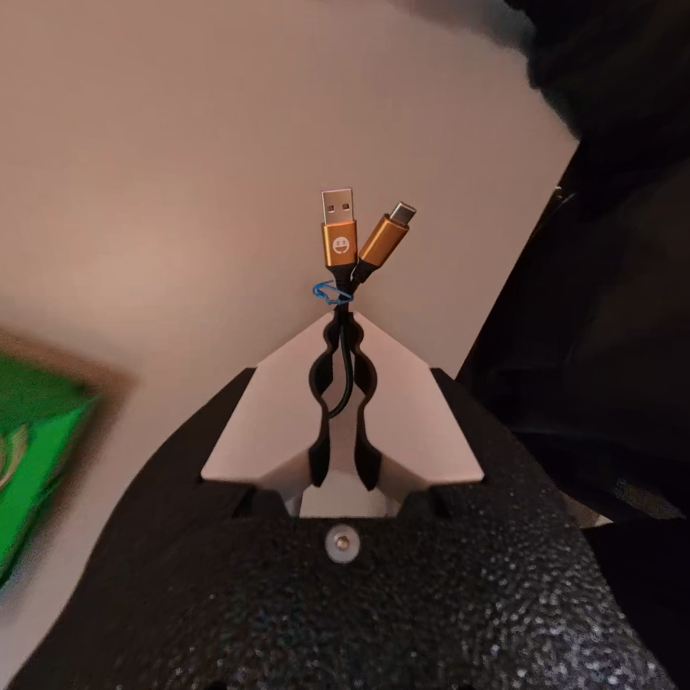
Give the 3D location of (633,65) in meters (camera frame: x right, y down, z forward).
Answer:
(0.253, -0.246, 0.255)

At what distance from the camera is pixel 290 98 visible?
0.22m

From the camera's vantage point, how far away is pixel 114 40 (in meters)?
0.18

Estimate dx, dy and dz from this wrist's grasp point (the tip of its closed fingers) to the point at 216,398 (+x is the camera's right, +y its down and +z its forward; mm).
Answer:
(-38, 30, -68)

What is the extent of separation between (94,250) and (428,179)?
0.28 meters

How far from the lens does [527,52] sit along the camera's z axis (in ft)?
0.91

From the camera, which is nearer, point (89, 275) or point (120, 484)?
point (89, 275)

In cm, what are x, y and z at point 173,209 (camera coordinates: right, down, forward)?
(-12.5, -9.9, 21.2)

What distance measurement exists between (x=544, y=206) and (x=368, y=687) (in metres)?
0.41

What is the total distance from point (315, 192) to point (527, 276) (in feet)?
0.88

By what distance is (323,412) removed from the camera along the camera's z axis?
3.17 inches

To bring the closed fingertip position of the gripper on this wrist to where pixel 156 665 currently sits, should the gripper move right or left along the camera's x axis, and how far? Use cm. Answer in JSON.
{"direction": "left", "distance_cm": 2.5}

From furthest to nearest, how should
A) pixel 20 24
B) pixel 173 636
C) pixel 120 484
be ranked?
pixel 120 484 → pixel 20 24 → pixel 173 636

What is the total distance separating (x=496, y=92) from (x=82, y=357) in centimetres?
42.1

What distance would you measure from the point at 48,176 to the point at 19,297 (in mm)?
82

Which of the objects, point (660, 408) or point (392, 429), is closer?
point (392, 429)

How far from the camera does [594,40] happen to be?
244 mm

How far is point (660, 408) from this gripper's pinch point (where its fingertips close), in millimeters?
299

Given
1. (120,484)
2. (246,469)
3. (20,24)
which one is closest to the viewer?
(246,469)

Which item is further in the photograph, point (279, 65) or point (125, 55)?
point (279, 65)

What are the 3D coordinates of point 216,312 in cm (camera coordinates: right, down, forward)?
(-10.4, -2.6, 23.4)

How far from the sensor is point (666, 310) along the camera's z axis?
0.25 meters

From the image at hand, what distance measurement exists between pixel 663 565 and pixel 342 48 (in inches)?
20.10

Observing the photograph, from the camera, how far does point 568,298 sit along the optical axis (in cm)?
30.6

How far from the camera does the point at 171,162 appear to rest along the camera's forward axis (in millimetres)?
206

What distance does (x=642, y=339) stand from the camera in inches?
10.13

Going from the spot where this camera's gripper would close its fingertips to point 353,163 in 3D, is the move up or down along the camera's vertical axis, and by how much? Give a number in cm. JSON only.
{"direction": "up", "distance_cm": 14.0}
